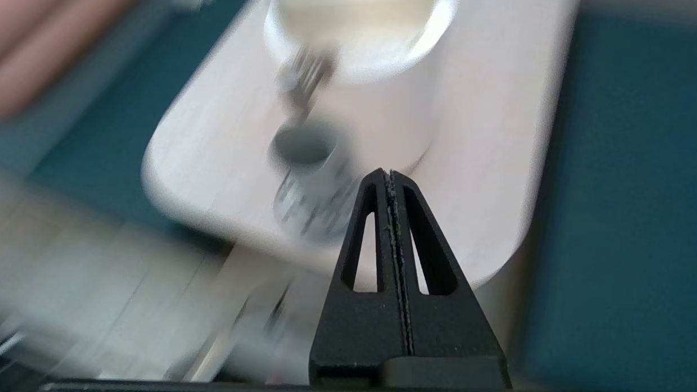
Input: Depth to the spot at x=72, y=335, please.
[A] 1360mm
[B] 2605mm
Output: A
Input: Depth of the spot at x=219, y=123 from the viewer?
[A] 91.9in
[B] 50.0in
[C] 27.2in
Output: C
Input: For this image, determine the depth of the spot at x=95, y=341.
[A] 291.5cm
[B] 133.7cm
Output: B
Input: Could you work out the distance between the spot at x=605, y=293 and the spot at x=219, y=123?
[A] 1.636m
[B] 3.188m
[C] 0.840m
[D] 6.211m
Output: C
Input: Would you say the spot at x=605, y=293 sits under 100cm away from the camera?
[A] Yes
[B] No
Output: A
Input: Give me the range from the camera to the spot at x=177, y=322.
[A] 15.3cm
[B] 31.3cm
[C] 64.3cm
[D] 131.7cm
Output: D
